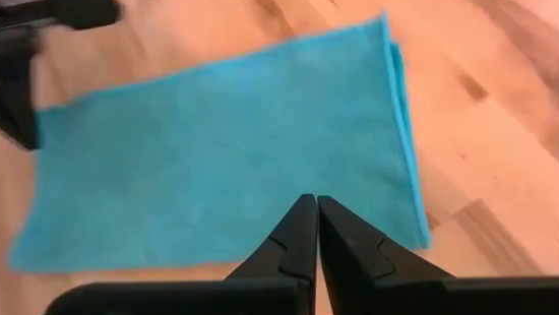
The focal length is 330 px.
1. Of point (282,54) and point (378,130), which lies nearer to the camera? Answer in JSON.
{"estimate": "point (378,130)"}
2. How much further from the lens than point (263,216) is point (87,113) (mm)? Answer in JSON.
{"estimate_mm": 76}
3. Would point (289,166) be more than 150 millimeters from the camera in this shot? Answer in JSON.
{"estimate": true}
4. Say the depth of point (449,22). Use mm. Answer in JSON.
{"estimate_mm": 210}
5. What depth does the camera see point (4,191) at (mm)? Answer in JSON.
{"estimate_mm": 302}
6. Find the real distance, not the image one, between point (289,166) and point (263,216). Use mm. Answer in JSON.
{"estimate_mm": 37}
